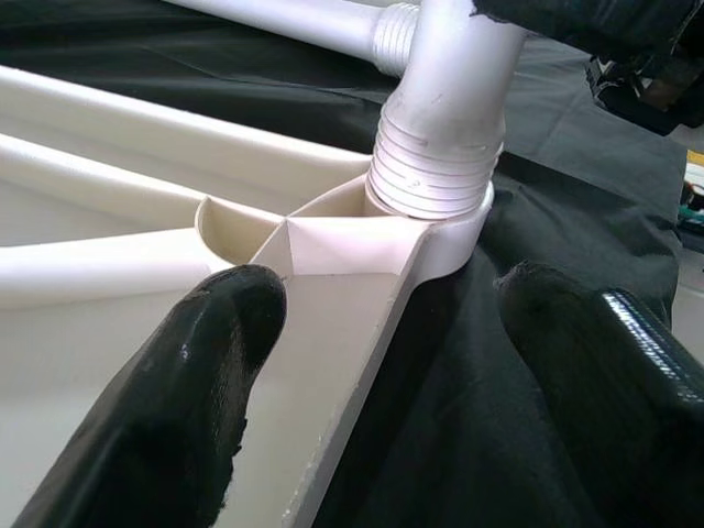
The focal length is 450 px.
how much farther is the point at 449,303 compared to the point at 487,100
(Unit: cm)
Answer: The point at 449,303 is farther by 3.7 cm.
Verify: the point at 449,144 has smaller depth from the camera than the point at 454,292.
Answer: yep
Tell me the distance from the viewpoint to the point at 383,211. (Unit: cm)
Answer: Estimated at 22.6 cm.
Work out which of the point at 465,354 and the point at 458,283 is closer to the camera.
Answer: It looks like the point at 465,354 is nearer.
